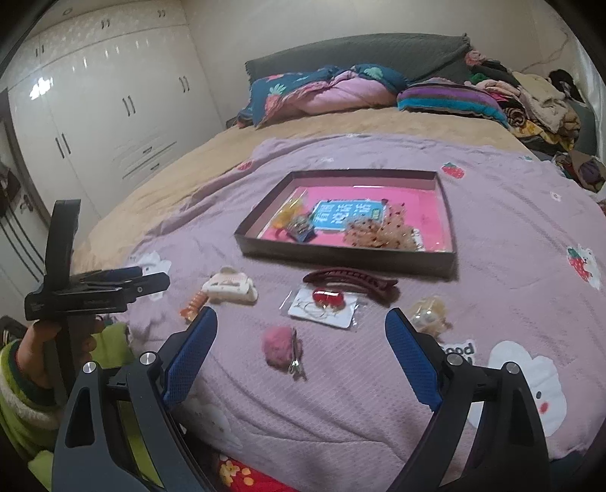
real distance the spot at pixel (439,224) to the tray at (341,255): 0.169 m.
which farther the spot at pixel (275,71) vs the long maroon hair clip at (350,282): The spot at pixel (275,71).
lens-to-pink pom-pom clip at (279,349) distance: 0.199 m.
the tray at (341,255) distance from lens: 0.276 m.
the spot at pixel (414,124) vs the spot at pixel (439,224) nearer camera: The spot at pixel (439,224).
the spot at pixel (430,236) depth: 0.291 m.
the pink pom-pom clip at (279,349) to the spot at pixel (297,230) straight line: 0.192 m.
